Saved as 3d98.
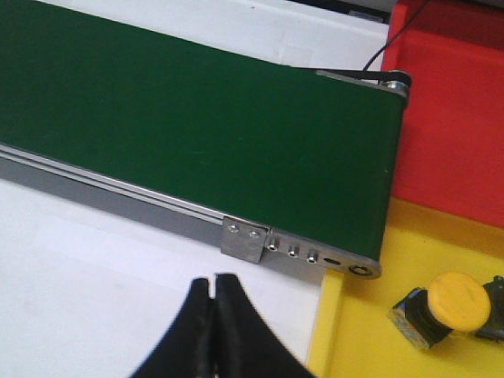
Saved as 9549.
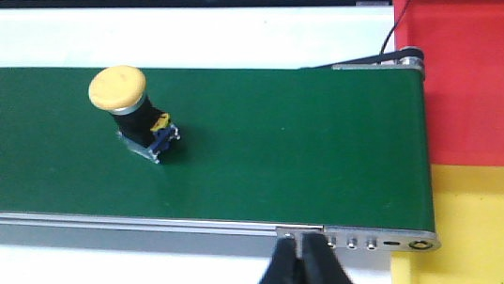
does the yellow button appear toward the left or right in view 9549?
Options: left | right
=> left
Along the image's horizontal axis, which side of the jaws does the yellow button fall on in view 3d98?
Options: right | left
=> right
